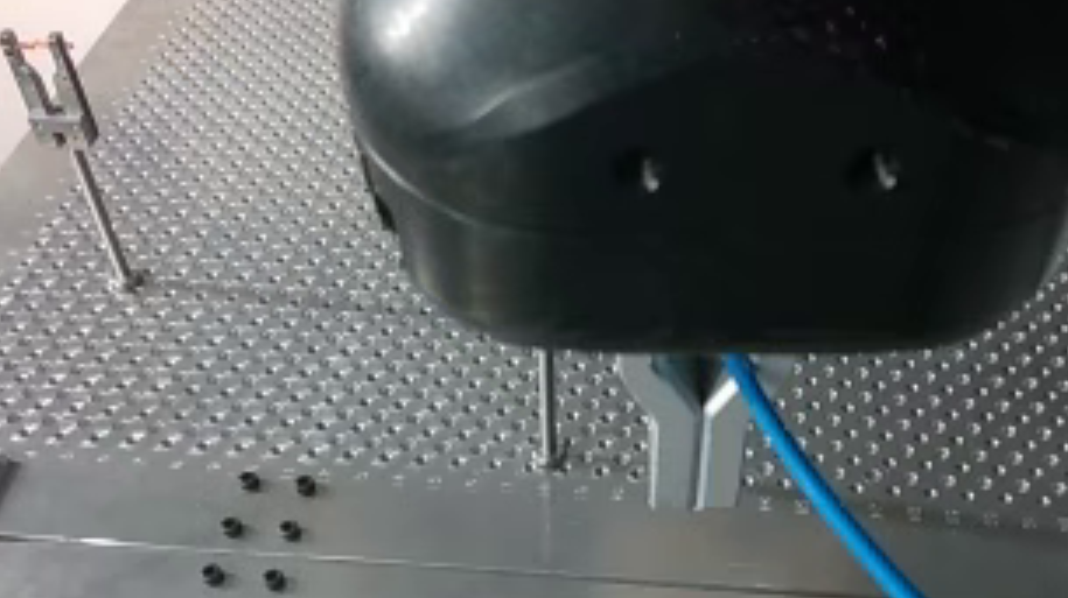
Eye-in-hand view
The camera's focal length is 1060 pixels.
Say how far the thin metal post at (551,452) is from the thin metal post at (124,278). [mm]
About 305 mm
